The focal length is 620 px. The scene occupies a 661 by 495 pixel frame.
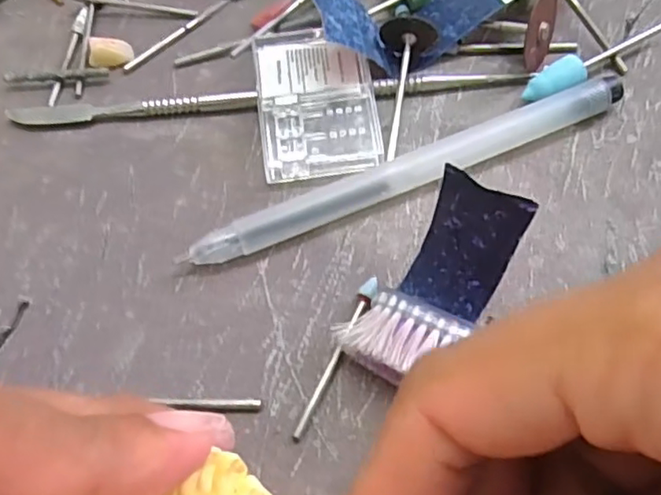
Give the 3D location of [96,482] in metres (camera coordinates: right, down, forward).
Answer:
(-0.028, 0.028, 0.074)

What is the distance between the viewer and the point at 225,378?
0.146m

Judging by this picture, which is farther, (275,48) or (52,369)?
(275,48)

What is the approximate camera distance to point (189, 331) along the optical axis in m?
0.152

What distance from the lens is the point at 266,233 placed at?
0.159 m

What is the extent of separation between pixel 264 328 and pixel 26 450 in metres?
0.086

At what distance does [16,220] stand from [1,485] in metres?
0.121

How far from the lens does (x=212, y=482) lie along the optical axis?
0.103 meters

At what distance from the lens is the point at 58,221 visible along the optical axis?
0.556ft

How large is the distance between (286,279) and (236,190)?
0.102 feet

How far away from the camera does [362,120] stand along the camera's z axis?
169 millimetres

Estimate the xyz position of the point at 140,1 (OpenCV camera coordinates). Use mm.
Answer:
(-64, -83, 210)

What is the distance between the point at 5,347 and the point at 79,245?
0.031 meters

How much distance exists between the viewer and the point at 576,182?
0.553 ft

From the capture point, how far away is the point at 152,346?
0.151 meters

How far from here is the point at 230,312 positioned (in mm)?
155

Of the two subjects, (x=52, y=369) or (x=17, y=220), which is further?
(x=17, y=220)

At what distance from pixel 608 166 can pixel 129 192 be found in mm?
132

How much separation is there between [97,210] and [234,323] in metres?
0.053

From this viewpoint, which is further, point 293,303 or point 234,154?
point 234,154

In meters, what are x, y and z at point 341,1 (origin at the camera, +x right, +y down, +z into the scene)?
(0.003, -0.068, 0.173)
